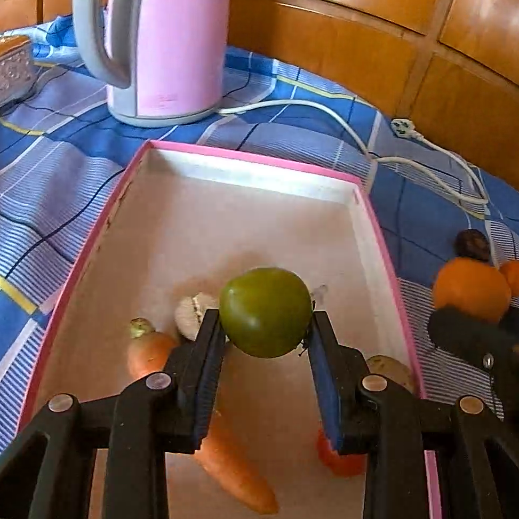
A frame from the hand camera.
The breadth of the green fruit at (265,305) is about 0.03 m.
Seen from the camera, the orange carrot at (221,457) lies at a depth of 0.11 m.
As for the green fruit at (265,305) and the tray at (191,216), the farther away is the tray.
